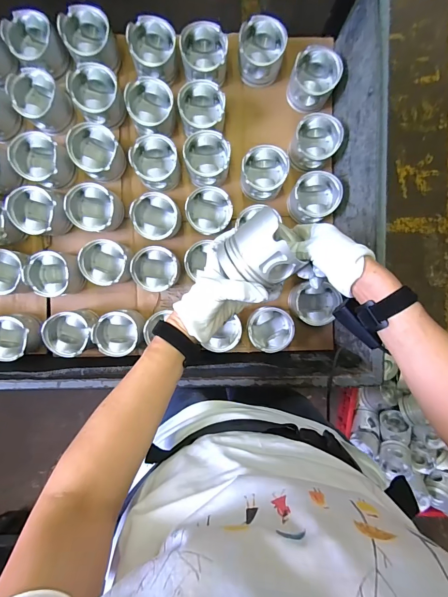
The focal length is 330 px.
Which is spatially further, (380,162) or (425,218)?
(425,218)

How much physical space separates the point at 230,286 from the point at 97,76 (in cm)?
53.6

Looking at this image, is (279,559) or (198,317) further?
(198,317)

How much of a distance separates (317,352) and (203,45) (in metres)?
0.696

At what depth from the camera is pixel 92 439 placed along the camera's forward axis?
1.061ft

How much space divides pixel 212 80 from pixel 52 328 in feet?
1.990

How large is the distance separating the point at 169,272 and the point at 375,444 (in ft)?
2.904

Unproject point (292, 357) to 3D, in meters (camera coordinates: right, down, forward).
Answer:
(0.156, 0.133, 0.743)

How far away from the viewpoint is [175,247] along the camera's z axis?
0.746 m

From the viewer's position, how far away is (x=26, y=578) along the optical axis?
224 millimetres

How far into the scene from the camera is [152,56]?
0.657 meters

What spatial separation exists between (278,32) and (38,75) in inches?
18.64

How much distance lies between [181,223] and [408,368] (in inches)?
21.27

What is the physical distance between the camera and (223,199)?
66.4 centimetres

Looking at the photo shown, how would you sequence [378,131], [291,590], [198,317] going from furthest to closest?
1. [378,131]
2. [198,317]
3. [291,590]

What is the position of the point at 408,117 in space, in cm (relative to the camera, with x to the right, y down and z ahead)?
(68.1, -66.8, 121.0)

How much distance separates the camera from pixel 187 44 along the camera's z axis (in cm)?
66.2

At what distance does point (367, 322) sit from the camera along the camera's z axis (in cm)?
39.4

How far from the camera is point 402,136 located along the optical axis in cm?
120.8

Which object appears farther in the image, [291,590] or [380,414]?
[380,414]

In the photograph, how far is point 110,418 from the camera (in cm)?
33.9

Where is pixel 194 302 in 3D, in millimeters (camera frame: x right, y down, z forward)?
(-38, 5, 414)

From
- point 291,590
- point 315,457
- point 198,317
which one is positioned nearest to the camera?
point 291,590
